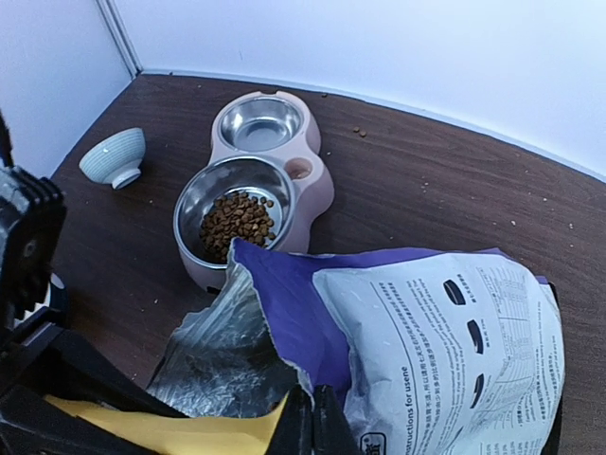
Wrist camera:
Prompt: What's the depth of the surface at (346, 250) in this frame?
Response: I'd say 37.5 centimeters.

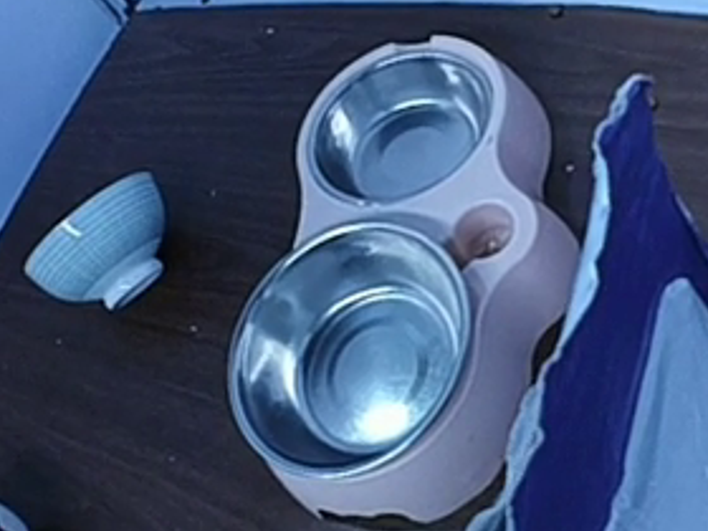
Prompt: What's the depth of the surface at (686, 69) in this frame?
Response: I'd say 50.2 centimeters.

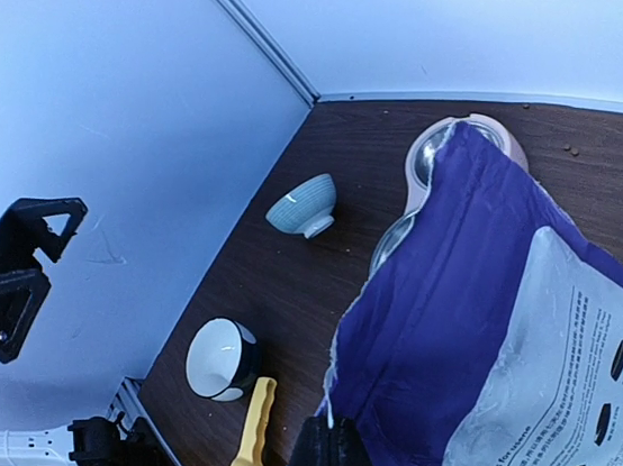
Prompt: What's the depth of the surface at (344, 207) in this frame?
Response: I'd say 57.2 centimeters.

